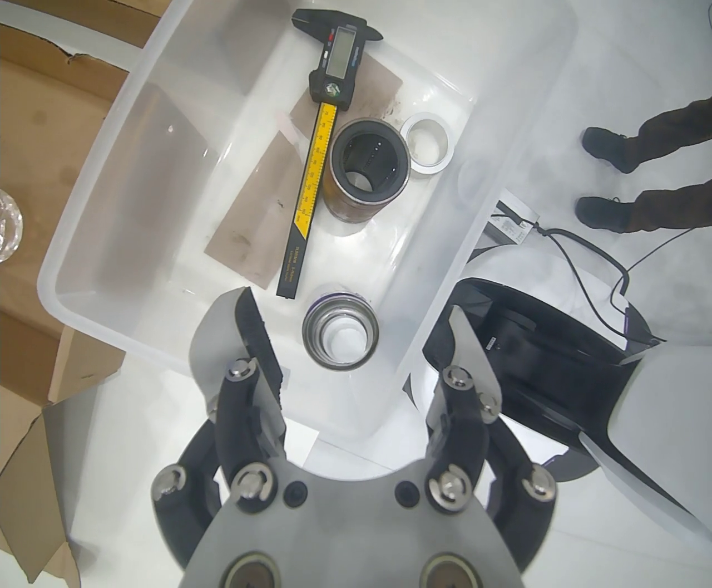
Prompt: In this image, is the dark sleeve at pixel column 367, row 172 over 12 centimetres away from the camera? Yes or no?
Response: Yes.

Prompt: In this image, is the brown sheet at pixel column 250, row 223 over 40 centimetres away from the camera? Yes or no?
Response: No.

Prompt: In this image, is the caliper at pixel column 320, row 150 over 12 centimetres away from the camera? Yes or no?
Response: Yes.

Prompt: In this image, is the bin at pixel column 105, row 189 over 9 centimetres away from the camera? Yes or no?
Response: Yes.

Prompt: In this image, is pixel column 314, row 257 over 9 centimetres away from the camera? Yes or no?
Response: Yes.

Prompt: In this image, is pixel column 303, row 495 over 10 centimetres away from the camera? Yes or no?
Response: No.

